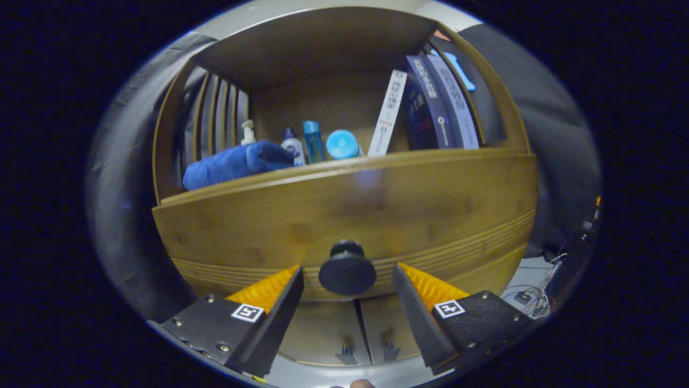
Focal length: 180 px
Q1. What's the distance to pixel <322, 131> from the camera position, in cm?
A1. Around 53.9 cm.

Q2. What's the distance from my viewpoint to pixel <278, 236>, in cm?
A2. Depth: 13.2 cm.

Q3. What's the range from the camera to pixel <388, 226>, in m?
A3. I'd say 0.134 m.

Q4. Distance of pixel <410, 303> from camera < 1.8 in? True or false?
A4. false

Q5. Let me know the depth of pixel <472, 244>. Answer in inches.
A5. Roughly 5.7 in.

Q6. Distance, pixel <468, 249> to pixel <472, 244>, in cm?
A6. Just about 0.8 cm.

